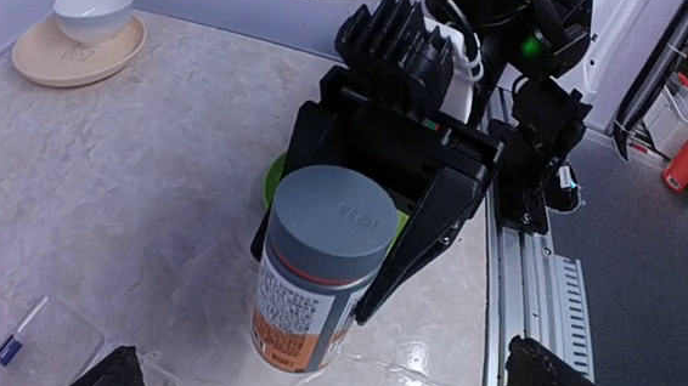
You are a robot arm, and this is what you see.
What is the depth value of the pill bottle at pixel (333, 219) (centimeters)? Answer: 16.1 cm.
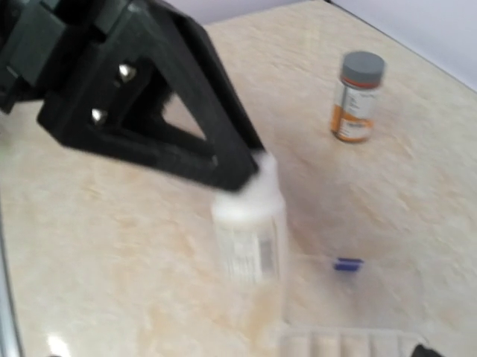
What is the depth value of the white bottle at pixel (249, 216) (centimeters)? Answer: 15.0 cm.
